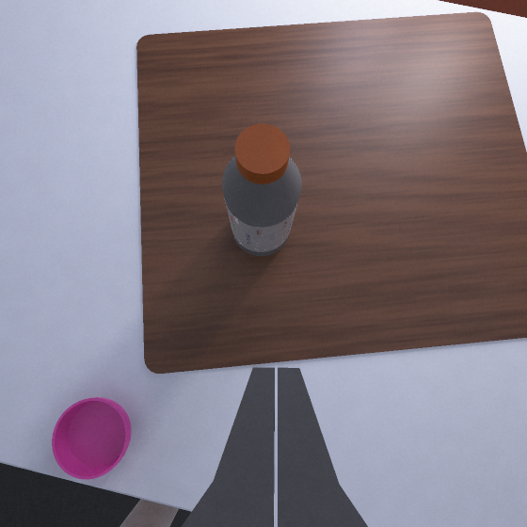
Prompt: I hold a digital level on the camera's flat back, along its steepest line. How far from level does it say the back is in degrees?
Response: 12°

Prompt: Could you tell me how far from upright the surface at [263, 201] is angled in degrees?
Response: 25°

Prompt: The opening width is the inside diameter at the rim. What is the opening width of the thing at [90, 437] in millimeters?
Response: 54 millimetres

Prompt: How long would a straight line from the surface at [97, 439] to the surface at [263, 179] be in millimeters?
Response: 246 millimetres

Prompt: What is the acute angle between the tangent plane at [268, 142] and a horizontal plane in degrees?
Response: 0°

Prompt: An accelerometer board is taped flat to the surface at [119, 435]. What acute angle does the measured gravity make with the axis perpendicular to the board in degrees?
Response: 0°

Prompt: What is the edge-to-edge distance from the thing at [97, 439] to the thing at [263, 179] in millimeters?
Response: 161 millimetres

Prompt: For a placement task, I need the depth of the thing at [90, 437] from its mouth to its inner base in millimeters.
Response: 15 millimetres

